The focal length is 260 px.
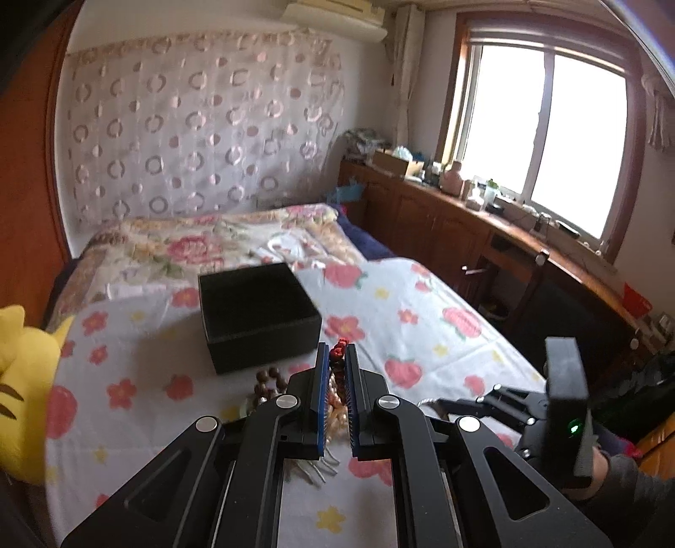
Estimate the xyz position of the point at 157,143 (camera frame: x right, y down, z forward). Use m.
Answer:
(-1.289, -1.031, 1.310)

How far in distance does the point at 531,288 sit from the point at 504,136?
4.600ft

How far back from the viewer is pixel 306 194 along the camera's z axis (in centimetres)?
216.9

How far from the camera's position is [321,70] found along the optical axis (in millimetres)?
1553

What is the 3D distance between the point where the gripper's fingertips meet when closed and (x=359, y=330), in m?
0.225

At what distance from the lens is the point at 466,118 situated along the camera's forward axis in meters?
1.545

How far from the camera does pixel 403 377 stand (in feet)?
0.966

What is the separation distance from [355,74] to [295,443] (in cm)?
250.0

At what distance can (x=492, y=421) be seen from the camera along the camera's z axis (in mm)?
244

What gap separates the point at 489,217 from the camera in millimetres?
1245

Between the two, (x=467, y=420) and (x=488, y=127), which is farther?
(x=488, y=127)

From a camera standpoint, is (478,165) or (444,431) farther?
(478,165)

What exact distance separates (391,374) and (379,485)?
0.457ft

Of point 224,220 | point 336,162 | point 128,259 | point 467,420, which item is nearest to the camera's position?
point 467,420

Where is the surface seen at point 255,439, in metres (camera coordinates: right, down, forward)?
(-0.022, 0.042, 0.060)

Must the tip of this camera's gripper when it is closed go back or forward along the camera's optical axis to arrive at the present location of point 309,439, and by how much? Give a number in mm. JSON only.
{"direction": "back", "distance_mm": 63}

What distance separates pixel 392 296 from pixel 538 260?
0.530m

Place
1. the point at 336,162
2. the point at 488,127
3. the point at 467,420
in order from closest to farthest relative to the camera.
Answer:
the point at 467,420 → the point at 488,127 → the point at 336,162

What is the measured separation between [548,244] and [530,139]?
2.455 feet

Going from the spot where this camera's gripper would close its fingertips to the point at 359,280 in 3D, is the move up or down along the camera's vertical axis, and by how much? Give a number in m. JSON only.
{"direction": "up", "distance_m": 0.045}

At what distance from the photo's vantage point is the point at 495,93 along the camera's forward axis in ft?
4.122

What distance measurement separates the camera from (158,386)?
0.223 metres

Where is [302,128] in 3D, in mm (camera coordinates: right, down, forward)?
(-279, -1279, 1807)

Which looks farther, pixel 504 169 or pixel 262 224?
pixel 504 169

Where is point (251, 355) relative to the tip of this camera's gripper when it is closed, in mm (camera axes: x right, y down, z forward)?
(-91, 39, 129)

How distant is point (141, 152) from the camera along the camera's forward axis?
1.278 m

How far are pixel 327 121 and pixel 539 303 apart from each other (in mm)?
2018
